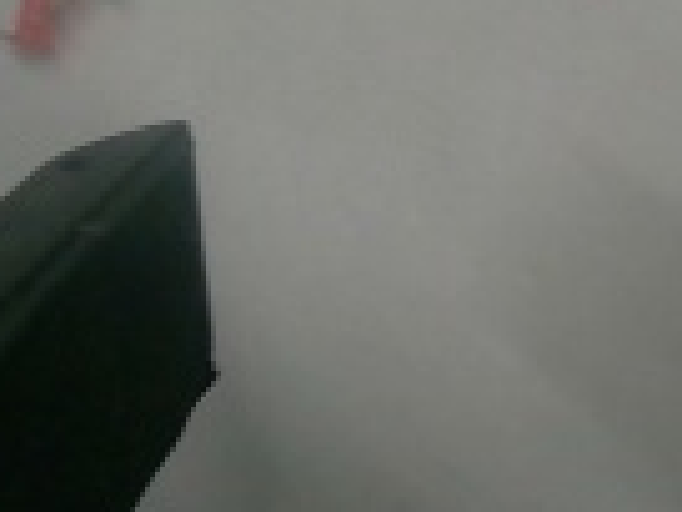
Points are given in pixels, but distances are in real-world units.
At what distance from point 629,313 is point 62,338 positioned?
0.264 feet

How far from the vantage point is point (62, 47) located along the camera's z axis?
0.159m

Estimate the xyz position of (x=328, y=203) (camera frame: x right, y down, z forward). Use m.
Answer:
(-0.001, -0.007, 0.147)

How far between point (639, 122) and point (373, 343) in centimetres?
4.5

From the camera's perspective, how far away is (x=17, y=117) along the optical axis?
0.160 meters

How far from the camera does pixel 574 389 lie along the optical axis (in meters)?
0.137

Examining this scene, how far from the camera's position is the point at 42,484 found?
75mm

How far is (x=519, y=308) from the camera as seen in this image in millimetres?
140

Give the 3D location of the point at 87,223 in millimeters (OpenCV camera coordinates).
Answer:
(-17, -3, 82)

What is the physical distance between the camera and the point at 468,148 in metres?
0.144

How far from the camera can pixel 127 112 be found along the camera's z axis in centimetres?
15.6

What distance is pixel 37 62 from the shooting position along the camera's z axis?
16.0 centimetres

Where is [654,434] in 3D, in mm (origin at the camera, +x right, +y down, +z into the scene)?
(39, 22, 134)

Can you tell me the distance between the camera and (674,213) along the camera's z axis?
136mm
